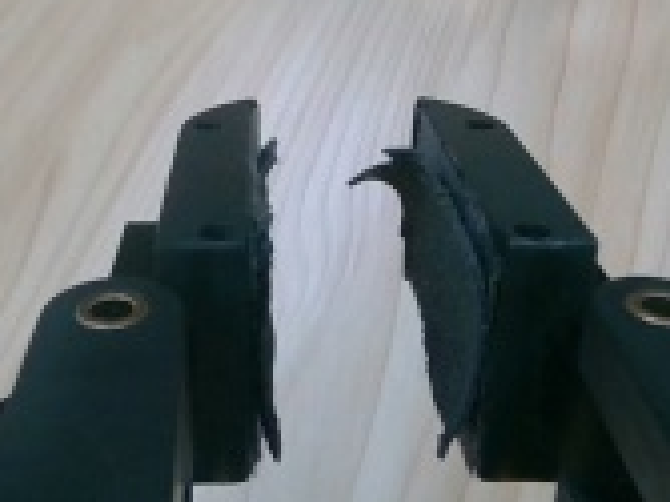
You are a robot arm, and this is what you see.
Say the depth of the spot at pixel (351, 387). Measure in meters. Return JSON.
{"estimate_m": 0.201}
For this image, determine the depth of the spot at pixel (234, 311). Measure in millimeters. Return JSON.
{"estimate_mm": 83}
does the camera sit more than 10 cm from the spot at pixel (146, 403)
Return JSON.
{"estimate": false}
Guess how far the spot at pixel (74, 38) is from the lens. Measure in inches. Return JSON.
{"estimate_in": 10.4}
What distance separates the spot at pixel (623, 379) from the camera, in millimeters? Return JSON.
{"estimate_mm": 72}
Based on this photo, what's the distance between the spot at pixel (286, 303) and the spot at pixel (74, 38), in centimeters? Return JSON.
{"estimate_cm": 11.8}
